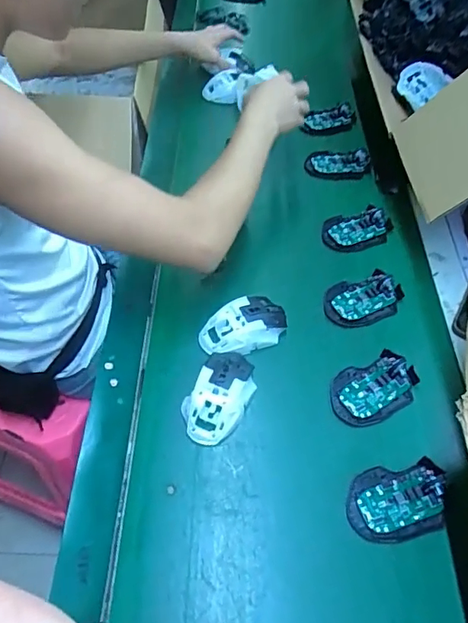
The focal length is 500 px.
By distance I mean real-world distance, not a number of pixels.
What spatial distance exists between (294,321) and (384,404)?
15.4cm

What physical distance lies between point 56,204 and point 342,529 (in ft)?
1.415

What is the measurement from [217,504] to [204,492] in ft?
0.061

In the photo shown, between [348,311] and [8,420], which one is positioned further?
[8,420]

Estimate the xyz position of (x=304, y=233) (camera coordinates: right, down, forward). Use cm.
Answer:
(10.9, -12.0, 76.6)

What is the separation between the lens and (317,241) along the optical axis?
2.486ft

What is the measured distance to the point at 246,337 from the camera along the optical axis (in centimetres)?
61.1

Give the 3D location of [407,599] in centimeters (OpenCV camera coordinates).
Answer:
(16.6, 27.7, 47.7)

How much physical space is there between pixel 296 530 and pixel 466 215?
57.8 centimetres

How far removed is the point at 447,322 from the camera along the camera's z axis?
2.241 feet

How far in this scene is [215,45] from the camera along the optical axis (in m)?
1.014

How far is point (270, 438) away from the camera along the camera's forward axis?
22.24 inches

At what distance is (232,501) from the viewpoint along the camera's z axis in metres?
0.516

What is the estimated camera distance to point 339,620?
46.0 cm

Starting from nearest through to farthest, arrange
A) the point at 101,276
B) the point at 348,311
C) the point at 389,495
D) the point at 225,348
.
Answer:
the point at 389,495, the point at 225,348, the point at 348,311, the point at 101,276

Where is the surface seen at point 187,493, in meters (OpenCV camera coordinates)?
(-0.048, 0.190, 0.519)

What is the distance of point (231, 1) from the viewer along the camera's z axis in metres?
1.262

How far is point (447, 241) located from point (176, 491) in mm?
555

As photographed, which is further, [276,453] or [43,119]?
[276,453]

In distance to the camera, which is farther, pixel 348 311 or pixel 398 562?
pixel 348 311

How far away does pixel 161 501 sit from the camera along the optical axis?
20.23 inches

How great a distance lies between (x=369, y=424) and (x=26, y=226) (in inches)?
18.59

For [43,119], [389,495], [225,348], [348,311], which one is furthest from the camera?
[348,311]
